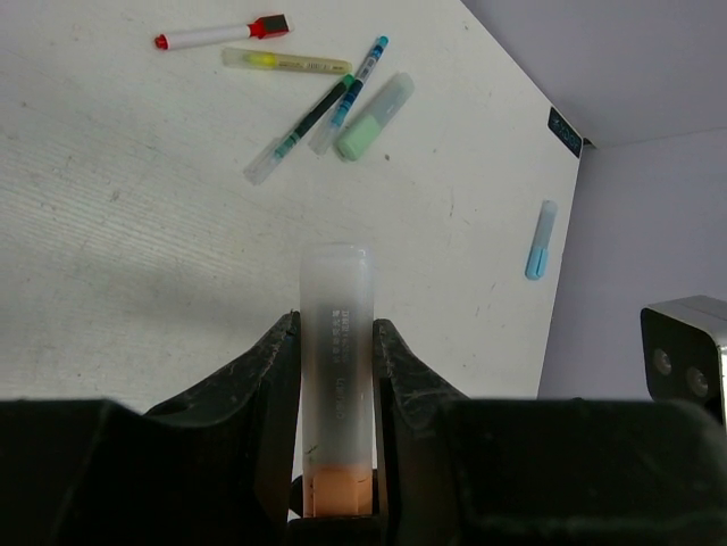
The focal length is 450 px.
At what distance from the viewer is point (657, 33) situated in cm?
49.4

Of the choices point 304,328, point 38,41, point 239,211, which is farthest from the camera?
point 239,211

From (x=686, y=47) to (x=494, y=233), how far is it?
294mm

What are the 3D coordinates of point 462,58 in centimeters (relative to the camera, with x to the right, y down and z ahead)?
(12.4, -25.1, 51.0)

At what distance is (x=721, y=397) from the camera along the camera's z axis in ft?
0.463

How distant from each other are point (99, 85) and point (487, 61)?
437 millimetres

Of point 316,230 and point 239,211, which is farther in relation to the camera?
point 316,230

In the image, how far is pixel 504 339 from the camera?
59.7 centimetres

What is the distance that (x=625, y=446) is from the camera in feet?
0.104

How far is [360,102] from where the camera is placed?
419mm

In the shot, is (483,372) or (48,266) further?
(483,372)

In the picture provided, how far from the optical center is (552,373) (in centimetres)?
69.8

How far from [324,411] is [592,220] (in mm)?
714

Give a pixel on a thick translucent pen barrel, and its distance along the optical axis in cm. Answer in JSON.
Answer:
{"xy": [336, 296], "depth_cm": 14.0}

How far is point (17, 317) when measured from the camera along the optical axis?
0.265m

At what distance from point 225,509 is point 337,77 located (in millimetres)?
399

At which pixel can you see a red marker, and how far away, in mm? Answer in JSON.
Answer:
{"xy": [220, 33], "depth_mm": 327}

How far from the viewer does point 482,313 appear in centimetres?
56.2

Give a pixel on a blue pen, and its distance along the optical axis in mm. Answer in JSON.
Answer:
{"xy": [542, 239], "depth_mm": 632}

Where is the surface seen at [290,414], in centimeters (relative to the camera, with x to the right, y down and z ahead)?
(-1.6, 3.5, 11.3)

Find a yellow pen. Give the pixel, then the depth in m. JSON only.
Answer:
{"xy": [284, 60], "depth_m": 0.358}

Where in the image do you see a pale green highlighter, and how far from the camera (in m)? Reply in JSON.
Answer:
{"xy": [373, 116], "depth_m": 0.413}
